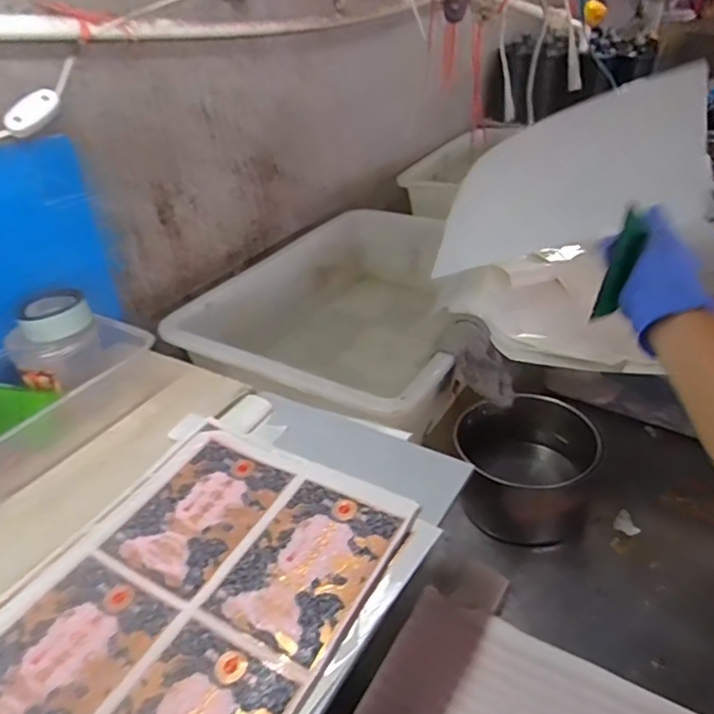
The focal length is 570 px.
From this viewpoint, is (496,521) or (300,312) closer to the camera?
(496,521)

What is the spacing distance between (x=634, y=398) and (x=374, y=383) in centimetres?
33.5

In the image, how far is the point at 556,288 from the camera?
2.390ft

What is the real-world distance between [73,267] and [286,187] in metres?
0.41

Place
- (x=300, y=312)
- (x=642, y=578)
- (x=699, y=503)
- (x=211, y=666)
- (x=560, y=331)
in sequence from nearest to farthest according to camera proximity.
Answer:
(x=211, y=666)
(x=642, y=578)
(x=699, y=503)
(x=560, y=331)
(x=300, y=312)

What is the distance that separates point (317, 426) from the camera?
0.58 m

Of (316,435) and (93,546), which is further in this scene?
(316,435)

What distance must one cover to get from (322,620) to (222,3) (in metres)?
0.74

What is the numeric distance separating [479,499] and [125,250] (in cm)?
50.1

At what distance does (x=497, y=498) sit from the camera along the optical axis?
576 mm

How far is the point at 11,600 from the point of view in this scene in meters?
0.41

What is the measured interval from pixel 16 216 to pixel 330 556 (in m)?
0.45

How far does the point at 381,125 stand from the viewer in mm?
1028

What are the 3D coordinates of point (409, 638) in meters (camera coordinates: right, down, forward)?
(0.045, 0.243, 0.493)

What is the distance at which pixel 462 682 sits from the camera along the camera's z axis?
18.37 inches

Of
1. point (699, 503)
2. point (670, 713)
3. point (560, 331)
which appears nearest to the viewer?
point (670, 713)

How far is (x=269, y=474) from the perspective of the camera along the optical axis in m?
0.50

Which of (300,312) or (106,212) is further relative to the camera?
(300,312)

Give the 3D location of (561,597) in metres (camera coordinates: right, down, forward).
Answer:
(0.188, 0.221, 0.525)

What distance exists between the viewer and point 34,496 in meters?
0.50

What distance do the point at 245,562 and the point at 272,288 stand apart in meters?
0.56

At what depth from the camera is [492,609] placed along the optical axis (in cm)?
51.4

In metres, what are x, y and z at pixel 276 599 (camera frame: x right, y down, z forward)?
(-0.057, 0.172, 0.405)
